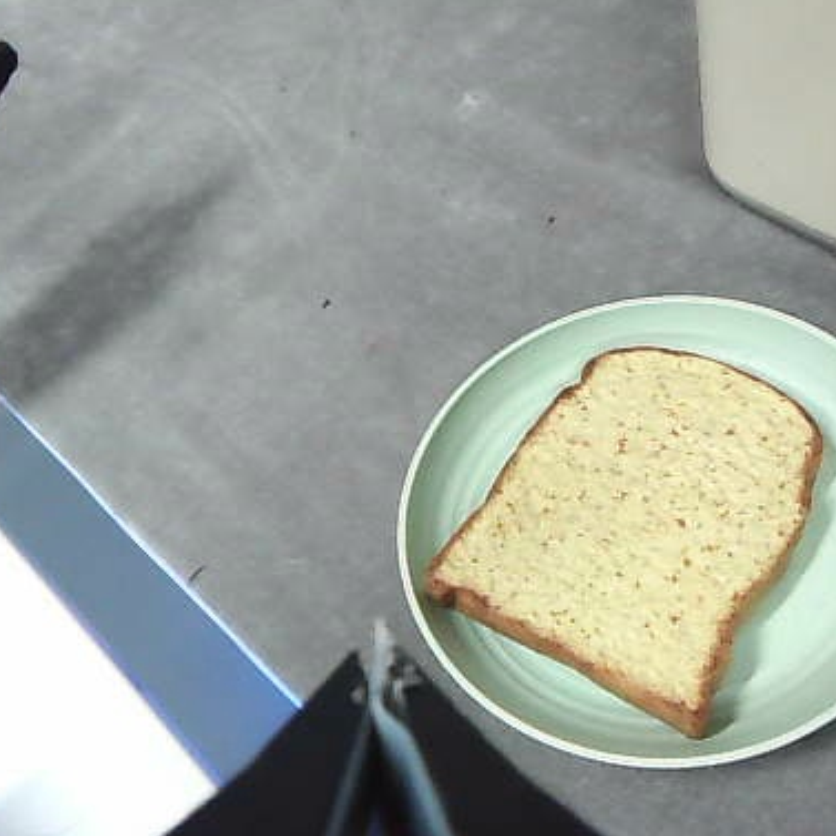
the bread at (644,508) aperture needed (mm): 108
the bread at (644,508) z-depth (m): 0.382
